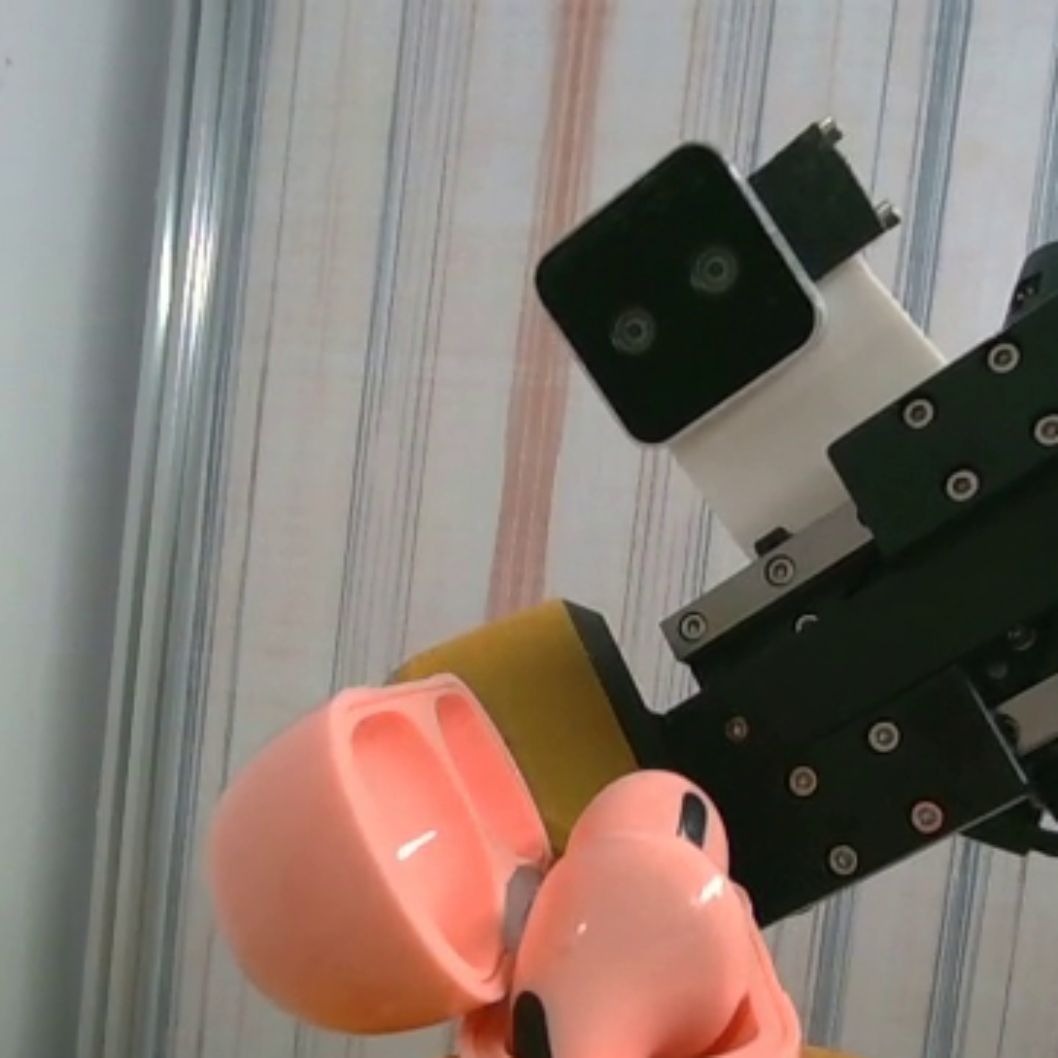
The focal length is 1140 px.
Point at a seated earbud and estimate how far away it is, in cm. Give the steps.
Pixel: (636, 960)
Edges: (529, 919), (750, 919)
Apparent span = 750 − 529 = 221 px
Actual span ≈ 1.4 cm
Depth = focal length × actual span / apparent span = 1140 × 1.4 / 221 = 7.2 cm
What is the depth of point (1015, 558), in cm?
18.5
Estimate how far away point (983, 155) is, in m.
0.67
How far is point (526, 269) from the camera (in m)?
0.73
